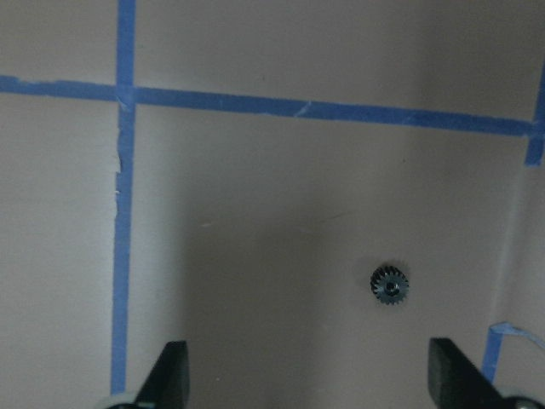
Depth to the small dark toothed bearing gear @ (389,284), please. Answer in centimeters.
approximately 24.4 cm
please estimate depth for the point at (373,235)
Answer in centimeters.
approximately 24.3 cm
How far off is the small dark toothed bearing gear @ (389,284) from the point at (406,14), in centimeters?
approximately 15.7 cm
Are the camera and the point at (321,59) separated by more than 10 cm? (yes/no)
yes
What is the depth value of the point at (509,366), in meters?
approximately 0.258 m
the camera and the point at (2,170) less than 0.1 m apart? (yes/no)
no
